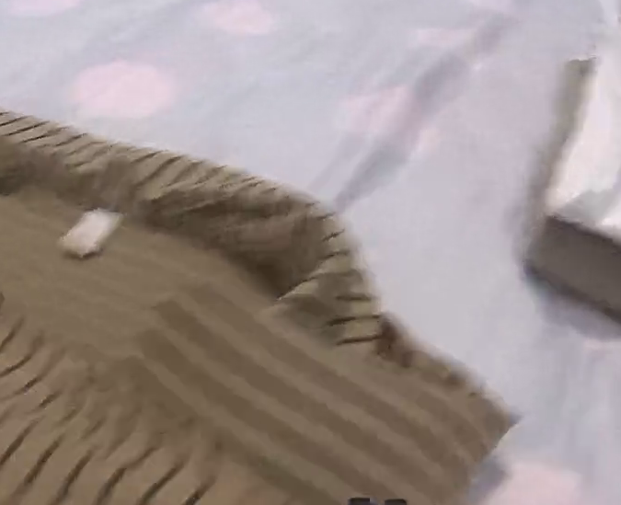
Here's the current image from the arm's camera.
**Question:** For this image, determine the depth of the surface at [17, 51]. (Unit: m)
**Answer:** 0.481 metres.

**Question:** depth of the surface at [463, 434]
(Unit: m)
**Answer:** 0.227 metres.

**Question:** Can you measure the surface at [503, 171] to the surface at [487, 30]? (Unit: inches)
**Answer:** 9.4 inches.

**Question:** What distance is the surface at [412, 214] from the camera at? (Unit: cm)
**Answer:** 37.7 centimetres.

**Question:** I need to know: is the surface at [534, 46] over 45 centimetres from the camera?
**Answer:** Yes.

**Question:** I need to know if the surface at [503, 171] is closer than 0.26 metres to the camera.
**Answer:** No.

